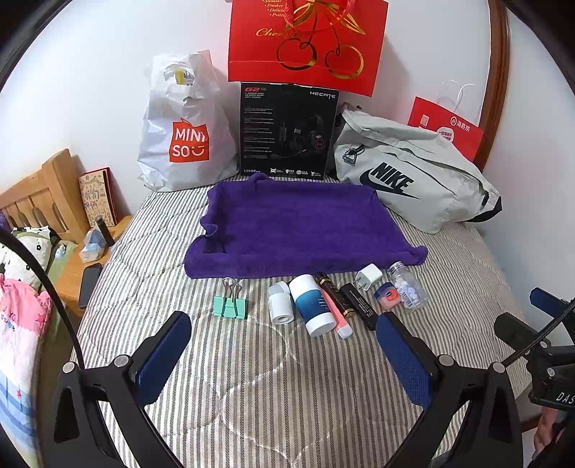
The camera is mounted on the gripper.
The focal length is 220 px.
depth at the gold-black tube at [332, 293] ... 29 cm
larger camera distance the purple towel at [302, 226] or the white charger plug at [368, 276] ... the purple towel
sensor-to-black headset box at [287, 131] distance ... 44 cm
the grey Nike bag at [413, 176] or the white-and-blue bottle at [312, 306] in front ... the white-and-blue bottle
depth reading for the Miniso bag at [183, 126] ... 35 cm
depth of pixel [178, 333] ... 9 cm
